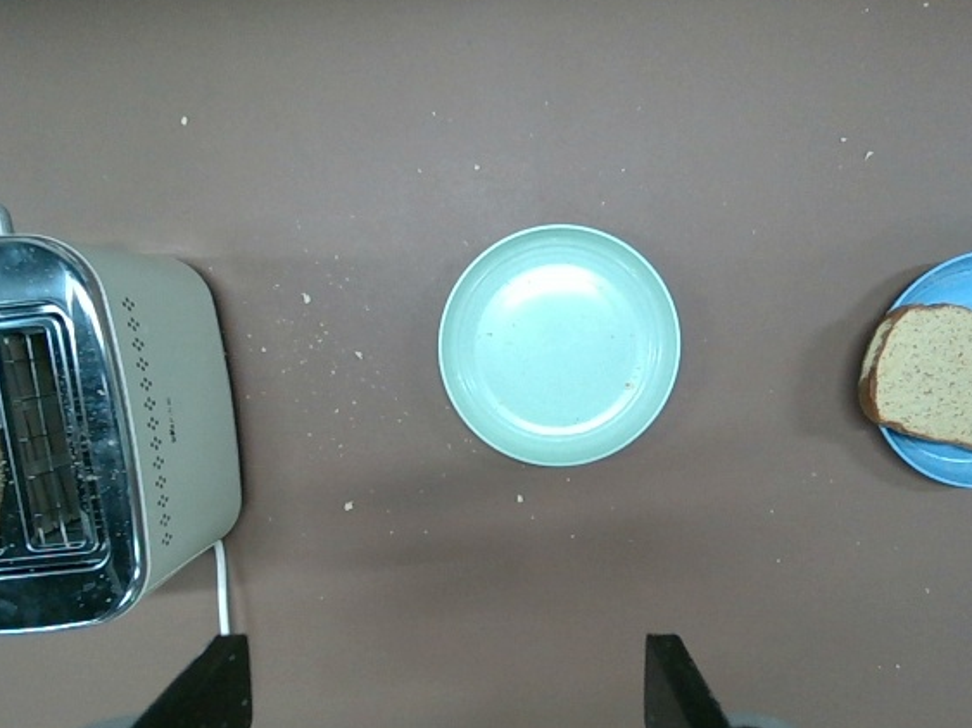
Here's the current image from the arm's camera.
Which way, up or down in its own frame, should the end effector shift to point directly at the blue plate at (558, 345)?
up

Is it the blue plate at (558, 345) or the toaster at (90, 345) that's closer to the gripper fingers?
the toaster

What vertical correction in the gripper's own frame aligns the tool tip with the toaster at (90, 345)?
up by 71 mm

